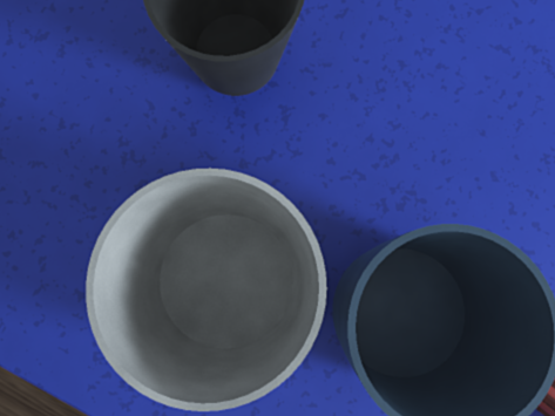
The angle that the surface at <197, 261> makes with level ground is 0°.
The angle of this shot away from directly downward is 7°.
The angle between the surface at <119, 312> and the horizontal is 87°.
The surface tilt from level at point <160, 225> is 85°.
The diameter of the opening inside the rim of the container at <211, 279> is 103 millimetres.
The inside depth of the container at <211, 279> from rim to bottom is 94 millimetres.
